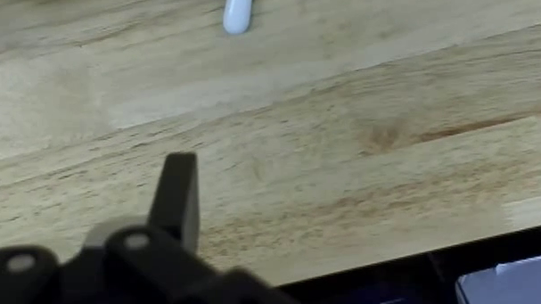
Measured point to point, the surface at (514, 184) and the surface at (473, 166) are 3 cm apart.
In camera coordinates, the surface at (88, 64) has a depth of 35 cm.
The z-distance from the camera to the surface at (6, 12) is 33 cm.
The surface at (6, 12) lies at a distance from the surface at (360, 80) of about 19 cm.
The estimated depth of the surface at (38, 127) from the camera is 36 cm.
